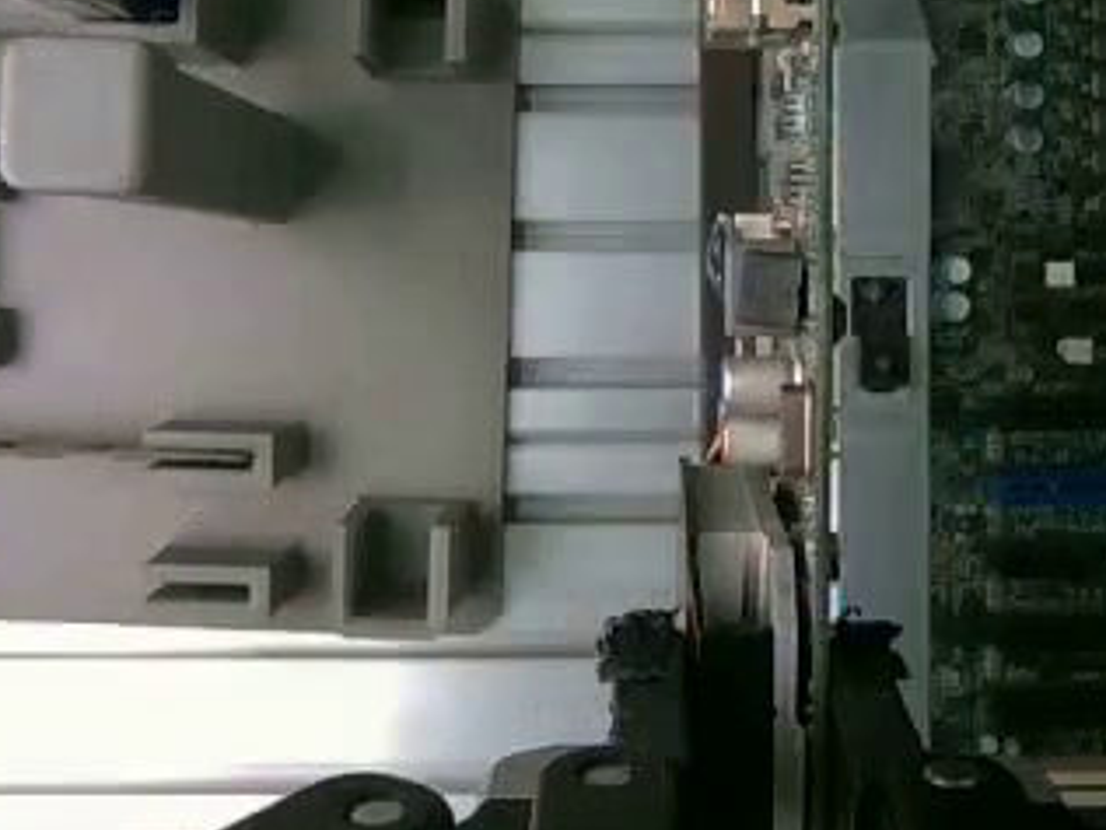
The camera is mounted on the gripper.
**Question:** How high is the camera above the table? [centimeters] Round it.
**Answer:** The camera is at 39 cm.

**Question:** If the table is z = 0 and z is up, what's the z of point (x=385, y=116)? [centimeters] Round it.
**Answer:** It's 0 cm up.

